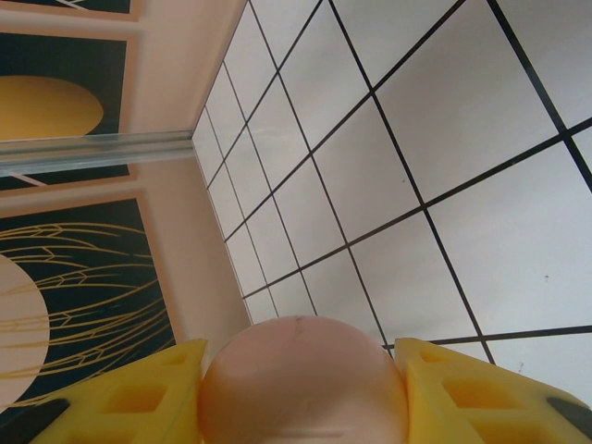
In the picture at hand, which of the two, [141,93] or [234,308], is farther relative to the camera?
[234,308]

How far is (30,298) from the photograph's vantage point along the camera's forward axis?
1.752 feet

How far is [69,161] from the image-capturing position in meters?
0.606

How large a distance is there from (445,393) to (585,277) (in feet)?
0.596

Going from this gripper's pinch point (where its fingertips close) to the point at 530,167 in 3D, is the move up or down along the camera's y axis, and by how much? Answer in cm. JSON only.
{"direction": "up", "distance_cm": 6.7}

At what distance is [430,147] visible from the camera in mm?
255

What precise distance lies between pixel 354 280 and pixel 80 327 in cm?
44.2

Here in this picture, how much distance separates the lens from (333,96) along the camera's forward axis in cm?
32.7

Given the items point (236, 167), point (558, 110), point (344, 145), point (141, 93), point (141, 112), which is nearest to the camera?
point (558, 110)

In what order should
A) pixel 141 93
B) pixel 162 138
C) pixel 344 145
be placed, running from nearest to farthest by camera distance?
pixel 344 145
pixel 141 93
pixel 162 138

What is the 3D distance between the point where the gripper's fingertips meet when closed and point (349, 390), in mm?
21

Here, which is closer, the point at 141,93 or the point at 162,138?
the point at 141,93

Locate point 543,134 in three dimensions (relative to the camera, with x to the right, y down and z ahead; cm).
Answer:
(13.4, -4.9, 19.5)

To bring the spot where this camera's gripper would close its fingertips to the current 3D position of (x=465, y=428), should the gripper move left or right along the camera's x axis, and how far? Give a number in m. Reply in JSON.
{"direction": "right", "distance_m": 0.024}

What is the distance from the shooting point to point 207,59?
1.741 ft

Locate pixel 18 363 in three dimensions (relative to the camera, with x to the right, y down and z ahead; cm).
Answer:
(-38.7, 19.2, 50.4)

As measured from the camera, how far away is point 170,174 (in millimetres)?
692

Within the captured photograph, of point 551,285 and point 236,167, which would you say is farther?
point 236,167

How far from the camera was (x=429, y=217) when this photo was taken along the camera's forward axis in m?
0.268

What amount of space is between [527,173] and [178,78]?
50.5 centimetres

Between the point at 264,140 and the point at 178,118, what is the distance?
0.290 meters

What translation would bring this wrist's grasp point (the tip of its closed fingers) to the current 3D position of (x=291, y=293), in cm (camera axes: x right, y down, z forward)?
(-0.7, 5.2, 37.1)

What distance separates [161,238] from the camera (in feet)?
2.119

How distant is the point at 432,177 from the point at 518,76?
80 millimetres

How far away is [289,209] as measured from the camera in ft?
1.408

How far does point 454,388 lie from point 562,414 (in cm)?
1.6

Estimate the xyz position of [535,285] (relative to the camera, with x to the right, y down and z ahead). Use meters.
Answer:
(0.142, 0.035, 0.215)
